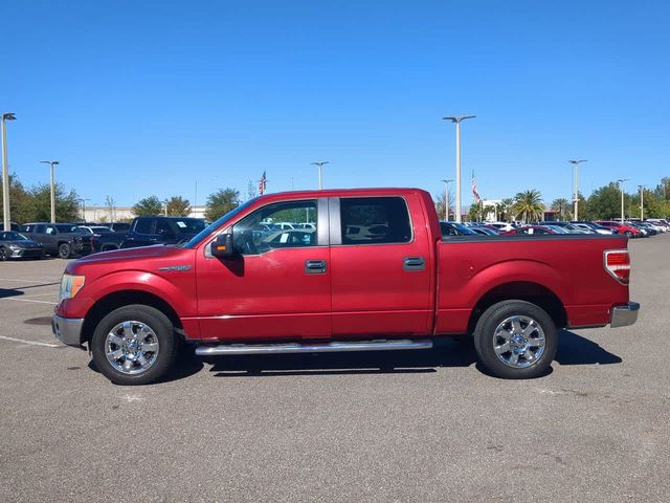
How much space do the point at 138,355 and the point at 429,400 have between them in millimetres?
3052

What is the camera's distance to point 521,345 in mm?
6262

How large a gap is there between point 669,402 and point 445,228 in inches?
658

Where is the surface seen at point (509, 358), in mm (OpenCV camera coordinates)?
(1860, 1145, 6281)

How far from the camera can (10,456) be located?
4.41m

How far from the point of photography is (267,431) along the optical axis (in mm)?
4855

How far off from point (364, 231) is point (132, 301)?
2608 mm

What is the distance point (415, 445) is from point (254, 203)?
3072mm

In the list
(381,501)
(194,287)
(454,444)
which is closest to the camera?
(381,501)

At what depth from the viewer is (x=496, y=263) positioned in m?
6.16

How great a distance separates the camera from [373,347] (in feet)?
19.9

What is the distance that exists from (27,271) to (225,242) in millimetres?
18545

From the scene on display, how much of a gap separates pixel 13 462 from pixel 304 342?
2.88 metres

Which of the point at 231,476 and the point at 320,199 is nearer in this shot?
the point at 231,476

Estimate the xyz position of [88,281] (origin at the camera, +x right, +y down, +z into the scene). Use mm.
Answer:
(-2552, 309, 6094)

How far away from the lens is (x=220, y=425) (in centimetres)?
499

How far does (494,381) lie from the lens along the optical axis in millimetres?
6230

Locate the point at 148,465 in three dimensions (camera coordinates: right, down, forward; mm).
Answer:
(-1336, 1530, 4207)

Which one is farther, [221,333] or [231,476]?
[221,333]

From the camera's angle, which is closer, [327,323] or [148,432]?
[148,432]

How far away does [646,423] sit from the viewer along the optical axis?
491 cm

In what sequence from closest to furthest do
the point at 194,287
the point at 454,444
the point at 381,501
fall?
the point at 381,501
the point at 454,444
the point at 194,287

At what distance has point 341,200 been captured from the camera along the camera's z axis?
6.32 meters
